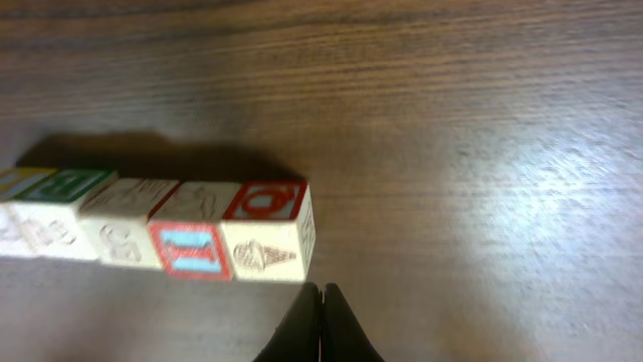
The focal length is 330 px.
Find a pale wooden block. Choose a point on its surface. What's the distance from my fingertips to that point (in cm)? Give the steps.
Where the fingertips would meet: pixel (318, 299), depth: about 9.5 cm
Pale wooden block: pixel (117, 212), depth: about 12.9 cm
Forward = object depth - fingertip depth = 12.9 - 9.5 = 3.4 cm
Right of the fingertips: about -8.0 cm
Down from the fingertips: about -2.2 cm
Straight-line distance = sqrt(forward^2 + right^2 + down^2) = sqrt(3.4^2 + (-8.0)^2 + (-2.2)^2) = 9.0 cm
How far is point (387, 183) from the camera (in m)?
0.137
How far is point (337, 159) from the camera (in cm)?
13.4
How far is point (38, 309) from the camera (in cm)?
22.5
